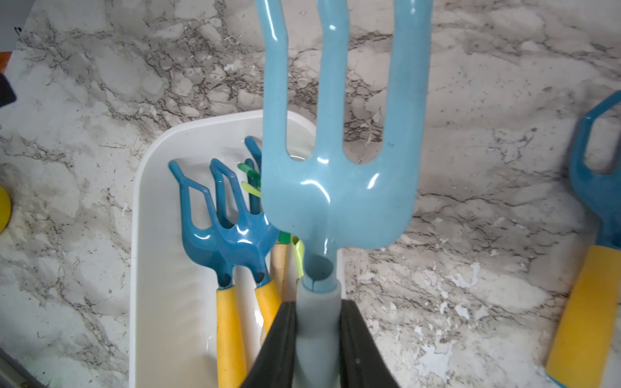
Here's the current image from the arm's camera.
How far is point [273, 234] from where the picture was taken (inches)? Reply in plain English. The camera is 7.4in from point [273, 234].
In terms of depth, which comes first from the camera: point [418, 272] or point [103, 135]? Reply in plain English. It's point [418, 272].
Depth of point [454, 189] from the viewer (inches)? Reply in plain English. Maybe 7.7in.
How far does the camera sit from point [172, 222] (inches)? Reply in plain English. It's about 7.9in away.
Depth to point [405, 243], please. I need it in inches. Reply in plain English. Maybe 7.8in.
